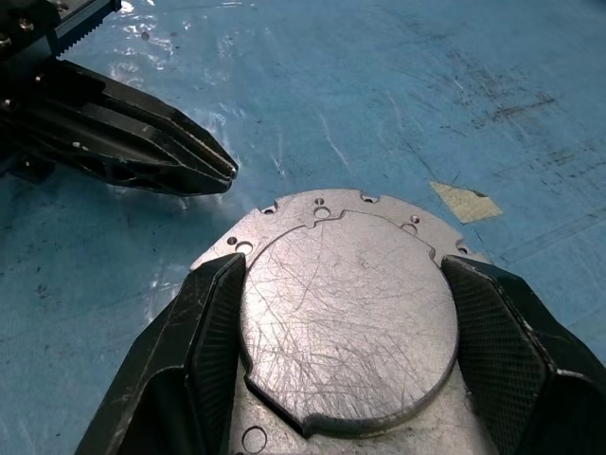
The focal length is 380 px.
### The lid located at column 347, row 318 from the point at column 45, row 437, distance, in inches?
I get 3.8 inches.

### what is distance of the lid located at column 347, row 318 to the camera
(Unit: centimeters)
Its depth is about 9.0 centimeters.

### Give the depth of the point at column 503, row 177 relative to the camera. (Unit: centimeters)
About 19.5 centimeters from the camera.

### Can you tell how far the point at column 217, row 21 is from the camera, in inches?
9.9 inches.

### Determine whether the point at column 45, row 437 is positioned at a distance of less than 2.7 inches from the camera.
no

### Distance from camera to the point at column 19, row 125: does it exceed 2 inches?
yes

